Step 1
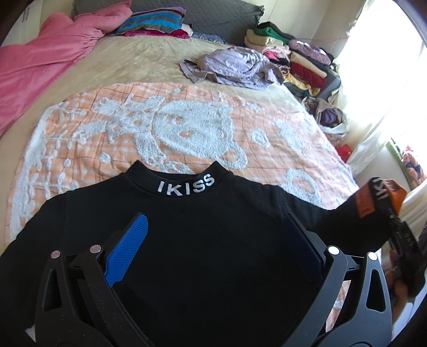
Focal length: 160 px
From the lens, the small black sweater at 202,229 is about 22 cm away.
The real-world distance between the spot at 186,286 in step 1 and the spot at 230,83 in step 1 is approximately 66 cm.
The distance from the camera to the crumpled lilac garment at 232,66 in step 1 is 60 cm.
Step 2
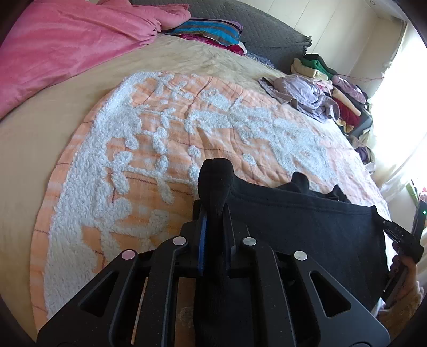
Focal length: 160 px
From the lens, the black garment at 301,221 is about 16 cm away.
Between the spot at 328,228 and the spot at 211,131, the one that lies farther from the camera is the spot at 211,131.
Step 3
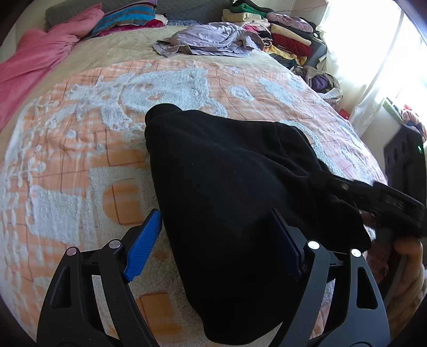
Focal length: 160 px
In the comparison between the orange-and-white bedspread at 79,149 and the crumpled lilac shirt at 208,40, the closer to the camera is the orange-and-white bedspread.
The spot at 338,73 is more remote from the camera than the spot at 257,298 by 103 cm.
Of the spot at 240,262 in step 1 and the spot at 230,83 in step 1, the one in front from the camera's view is the spot at 240,262 in step 1.
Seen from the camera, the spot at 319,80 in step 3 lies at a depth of 109 cm.
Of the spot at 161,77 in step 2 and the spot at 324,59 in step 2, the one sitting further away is the spot at 324,59 in step 2.
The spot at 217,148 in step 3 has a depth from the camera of 15 cm.
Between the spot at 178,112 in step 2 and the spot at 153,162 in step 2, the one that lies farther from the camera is the spot at 178,112 in step 2.
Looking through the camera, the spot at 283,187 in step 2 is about 19 cm away.
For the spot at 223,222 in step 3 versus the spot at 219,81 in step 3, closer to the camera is the spot at 223,222 in step 3.
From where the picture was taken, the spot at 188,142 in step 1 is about 33 cm away.
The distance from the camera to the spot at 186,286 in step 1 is 16 cm.
